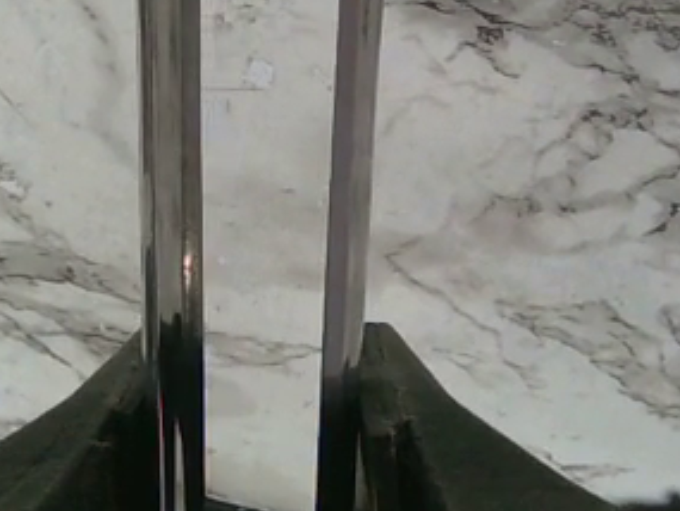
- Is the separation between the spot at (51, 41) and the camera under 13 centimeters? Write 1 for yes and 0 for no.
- 0
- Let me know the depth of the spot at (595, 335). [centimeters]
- 24.9 centimeters from the camera.
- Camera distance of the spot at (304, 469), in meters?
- Somewhere near 0.303 meters.
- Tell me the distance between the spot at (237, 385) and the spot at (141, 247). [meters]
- I'd say 0.055 meters.
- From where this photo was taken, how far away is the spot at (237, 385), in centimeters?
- I'd say 28.2 centimeters.
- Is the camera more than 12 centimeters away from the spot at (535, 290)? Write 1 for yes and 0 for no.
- 1
